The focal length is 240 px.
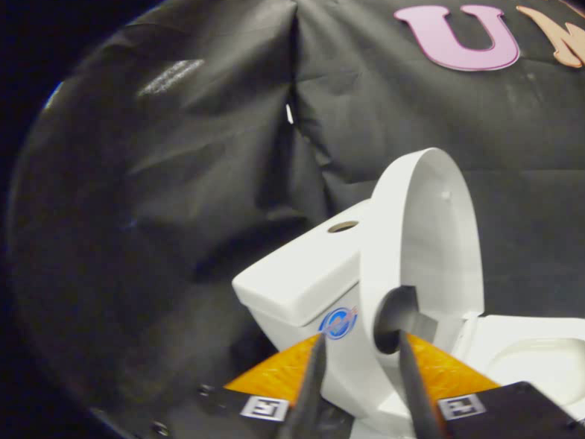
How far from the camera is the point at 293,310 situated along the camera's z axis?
190mm

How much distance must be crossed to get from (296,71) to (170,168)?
0.464 metres

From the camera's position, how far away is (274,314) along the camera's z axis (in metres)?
0.208

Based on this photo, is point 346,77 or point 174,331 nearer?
point 174,331

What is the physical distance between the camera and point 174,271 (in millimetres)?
307

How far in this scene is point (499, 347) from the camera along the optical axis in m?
0.252

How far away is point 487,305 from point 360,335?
61.4cm

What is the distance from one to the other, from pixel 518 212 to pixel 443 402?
0.628 metres

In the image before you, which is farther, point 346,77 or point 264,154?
point 346,77

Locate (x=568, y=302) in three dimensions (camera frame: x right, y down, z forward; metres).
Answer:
(0.850, 0.292, 0.346)

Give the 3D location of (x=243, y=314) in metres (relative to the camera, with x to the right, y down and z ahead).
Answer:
(-0.083, 0.158, 0.339)

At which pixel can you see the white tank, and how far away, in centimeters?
(303,274), 21.9 centimeters

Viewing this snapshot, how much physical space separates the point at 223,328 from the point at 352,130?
0.557 m

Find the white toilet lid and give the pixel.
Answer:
(430, 233)

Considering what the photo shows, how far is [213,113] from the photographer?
0.389 metres

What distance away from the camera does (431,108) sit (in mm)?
458

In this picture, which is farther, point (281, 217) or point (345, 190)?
point (345, 190)

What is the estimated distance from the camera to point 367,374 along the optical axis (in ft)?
0.774

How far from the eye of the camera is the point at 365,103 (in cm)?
53.6
